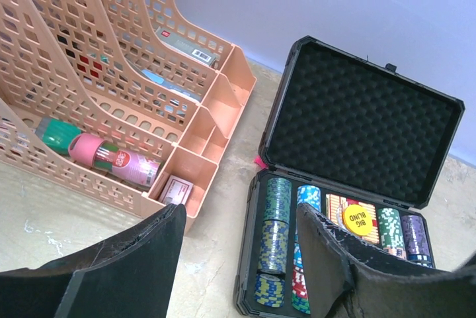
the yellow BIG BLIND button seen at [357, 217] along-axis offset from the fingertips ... 150 mm
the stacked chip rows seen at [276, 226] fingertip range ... 257 mm
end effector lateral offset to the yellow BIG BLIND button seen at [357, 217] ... right by 166 mm
